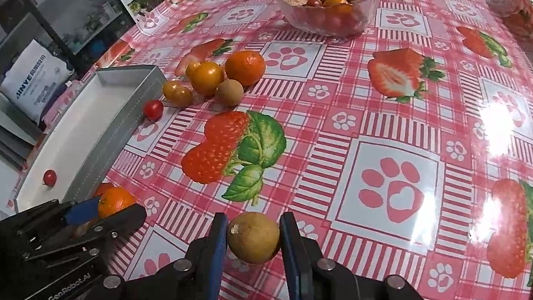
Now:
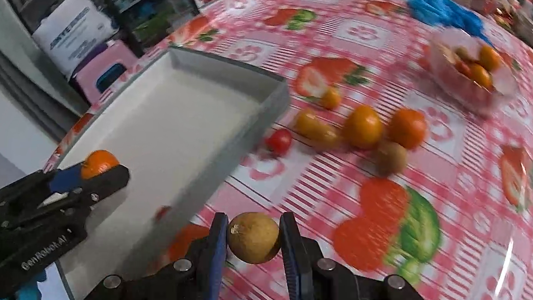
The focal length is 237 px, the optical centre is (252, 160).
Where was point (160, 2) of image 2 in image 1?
[109, 38]
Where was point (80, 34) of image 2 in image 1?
[41, 80]
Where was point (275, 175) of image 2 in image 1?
[151, 134]
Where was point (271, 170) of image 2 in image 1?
[150, 131]
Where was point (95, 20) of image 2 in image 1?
[52, 65]
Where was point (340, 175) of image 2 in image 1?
[193, 119]
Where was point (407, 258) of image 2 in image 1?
[246, 166]
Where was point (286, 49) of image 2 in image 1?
[177, 47]
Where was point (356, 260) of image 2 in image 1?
[201, 176]
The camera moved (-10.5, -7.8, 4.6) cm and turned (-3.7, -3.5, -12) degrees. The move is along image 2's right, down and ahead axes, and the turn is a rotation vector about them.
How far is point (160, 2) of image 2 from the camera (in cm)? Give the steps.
Same point in image 1: (109, 38)
Lens distortion: too large to triangulate
Depth by eye ≈ 113.4 cm
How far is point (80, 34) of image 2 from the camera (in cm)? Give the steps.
Same point in image 1: (41, 80)
Lens distortion: too large to triangulate
Depth by eye ≈ 71.6 cm
